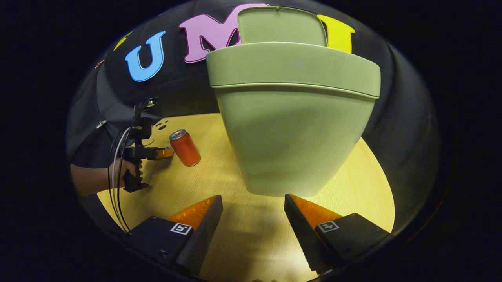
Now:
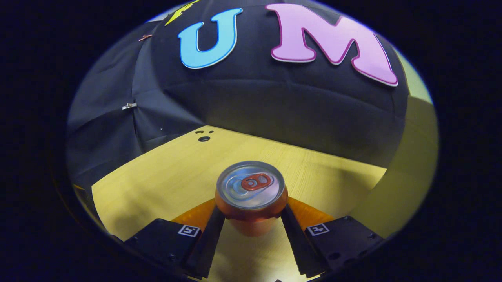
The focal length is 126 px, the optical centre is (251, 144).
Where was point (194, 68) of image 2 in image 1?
[142, 81]
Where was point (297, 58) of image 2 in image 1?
[199, 58]
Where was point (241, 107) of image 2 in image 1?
[178, 97]
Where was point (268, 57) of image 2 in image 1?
[183, 62]
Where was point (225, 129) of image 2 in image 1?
[176, 116]
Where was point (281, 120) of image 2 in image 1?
[204, 98]
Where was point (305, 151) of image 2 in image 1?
hidden
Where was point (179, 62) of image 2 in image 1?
[130, 78]
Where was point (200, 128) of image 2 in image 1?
[159, 122]
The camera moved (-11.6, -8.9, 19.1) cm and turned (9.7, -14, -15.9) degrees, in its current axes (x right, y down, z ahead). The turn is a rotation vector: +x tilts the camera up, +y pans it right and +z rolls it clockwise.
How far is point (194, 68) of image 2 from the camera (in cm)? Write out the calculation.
In image 1: (142, 81)
Lens distortion: too large to triangulate
Depth by eye: about 35.2 cm
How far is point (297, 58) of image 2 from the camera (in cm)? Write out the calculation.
In image 1: (199, 58)
Lens distortion: too large to triangulate
Depth by eye: about 21.9 cm
